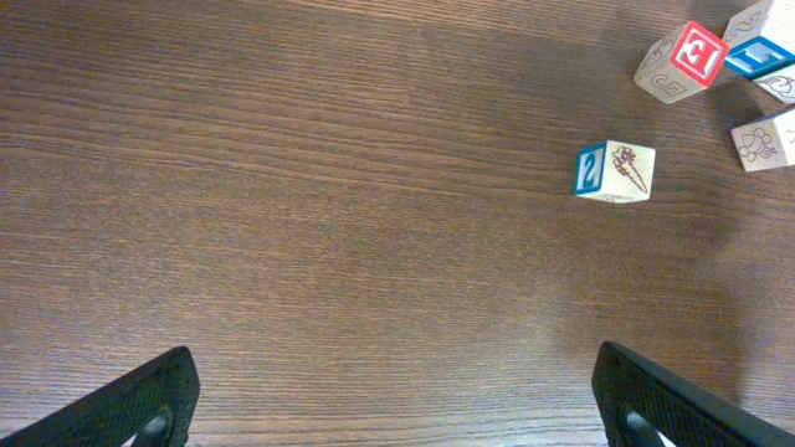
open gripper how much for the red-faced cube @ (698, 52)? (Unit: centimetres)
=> 4.4 cm
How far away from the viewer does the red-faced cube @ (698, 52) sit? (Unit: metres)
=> 0.235 m
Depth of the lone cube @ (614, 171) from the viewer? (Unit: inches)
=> 8.9 in
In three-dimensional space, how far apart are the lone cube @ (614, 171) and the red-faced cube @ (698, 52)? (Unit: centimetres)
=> 9.1 cm
